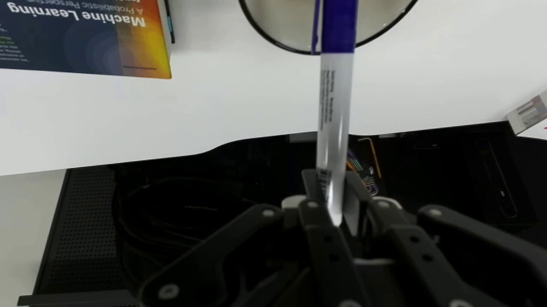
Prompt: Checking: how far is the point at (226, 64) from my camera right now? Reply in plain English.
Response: The estimated depth of the point at (226, 64) from the camera is 320 mm.

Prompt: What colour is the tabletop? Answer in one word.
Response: White

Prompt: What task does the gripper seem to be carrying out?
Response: Holding or moving a marker

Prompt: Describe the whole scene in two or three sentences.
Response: A black gripper holds a long white and blue pen-like object above a white table. A book lies upside down at the upper left, and a round object with a dark rim is at the top. Below the table's edge is a dark area with black items and a few colourful things in it.

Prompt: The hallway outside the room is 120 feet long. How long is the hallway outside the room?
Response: 120 feet

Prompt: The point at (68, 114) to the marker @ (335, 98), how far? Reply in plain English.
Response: distance from the point at (68, 114) to the marker @ (335, 98) is roughly 369 mm

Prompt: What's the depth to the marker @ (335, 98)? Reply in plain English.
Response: The distance from the camera to the marker @ (335, 98) is 143 mm.

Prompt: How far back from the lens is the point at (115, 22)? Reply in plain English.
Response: From the lens, the point at (115, 22) is about 218 mm away.

